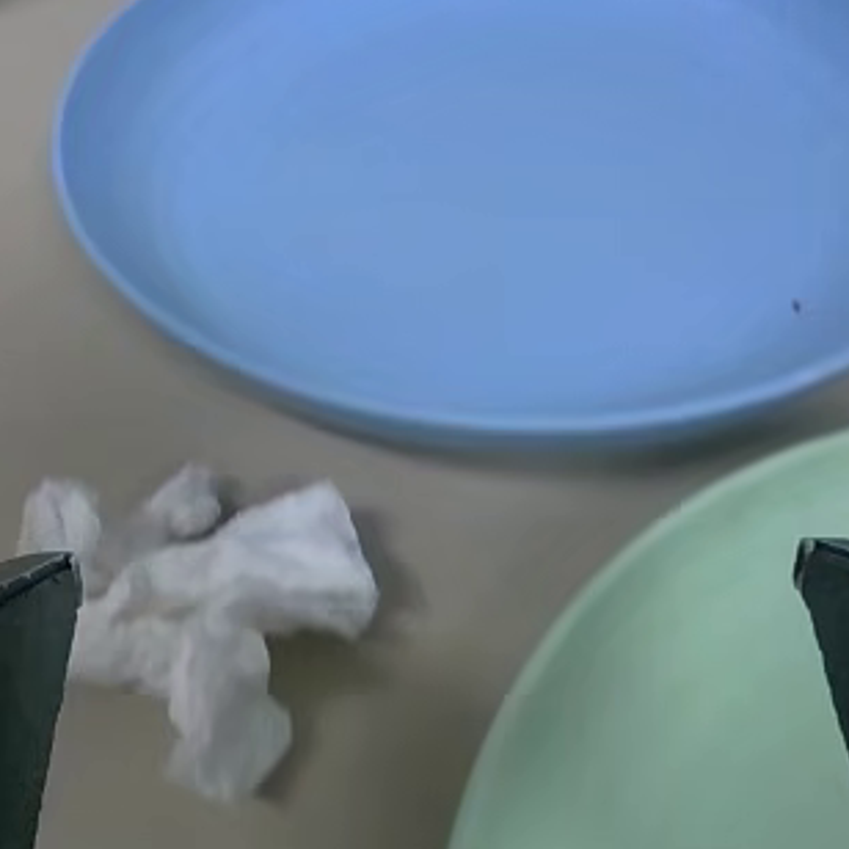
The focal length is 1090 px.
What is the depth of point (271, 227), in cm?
23.1
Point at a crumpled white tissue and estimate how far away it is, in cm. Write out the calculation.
Position in the image: (197, 616)
Endpoints: (101, 686), (283, 494)
Size in pixels = sqrt((283 - 101)^2 + (686 - 494)^2) = 265 px
Physical size ≈ 4.1 cm
Depth = focal length * physical size / size in pixels = 1090 * 4.1 / 265 = 16.9 cm
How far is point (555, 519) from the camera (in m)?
0.186
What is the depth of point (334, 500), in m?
0.174
